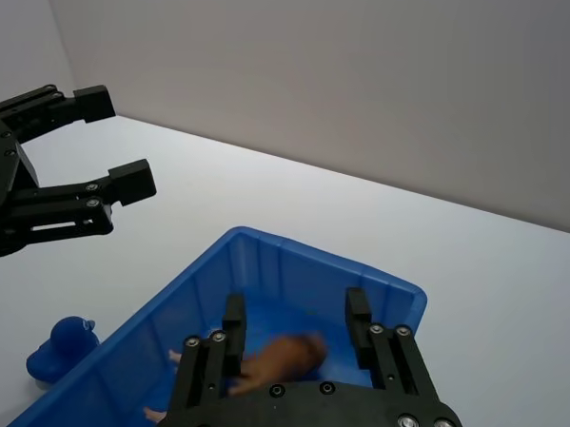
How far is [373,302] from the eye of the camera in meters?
0.302

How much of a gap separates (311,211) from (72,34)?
0.607 m

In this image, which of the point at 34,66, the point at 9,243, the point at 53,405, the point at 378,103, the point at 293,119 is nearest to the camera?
the point at 9,243

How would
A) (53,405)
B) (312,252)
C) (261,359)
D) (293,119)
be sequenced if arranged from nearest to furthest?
1. (53,405)
2. (261,359)
3. (312,252)
4. (293,119)

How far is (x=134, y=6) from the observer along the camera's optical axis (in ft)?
1.974

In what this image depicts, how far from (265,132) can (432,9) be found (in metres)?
0.296

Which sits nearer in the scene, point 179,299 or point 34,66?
point 179,299

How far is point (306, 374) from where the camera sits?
0.943ft

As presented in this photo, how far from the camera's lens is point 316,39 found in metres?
0.484

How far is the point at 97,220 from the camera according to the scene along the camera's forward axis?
0.166 meters

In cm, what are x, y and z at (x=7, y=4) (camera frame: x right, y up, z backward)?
(-46.4, 35.0, -61.8)

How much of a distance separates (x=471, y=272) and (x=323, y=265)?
0.605 feet

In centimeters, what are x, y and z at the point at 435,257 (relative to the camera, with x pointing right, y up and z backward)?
(16.5, -4.8, -41.2)

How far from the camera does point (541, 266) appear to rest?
1.288 ft

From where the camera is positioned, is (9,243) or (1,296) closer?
(9,243)

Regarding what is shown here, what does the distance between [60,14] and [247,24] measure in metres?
0.432

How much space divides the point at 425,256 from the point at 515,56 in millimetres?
229

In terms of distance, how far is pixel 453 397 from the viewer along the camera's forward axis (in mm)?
287

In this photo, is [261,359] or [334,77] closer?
[261,359]

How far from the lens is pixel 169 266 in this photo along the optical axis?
416 millimetres

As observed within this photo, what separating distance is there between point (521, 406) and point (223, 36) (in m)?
0.559

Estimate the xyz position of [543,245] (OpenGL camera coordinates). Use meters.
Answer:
(0.291, -0.036, -0.418)

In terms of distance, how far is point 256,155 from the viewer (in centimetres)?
61.6
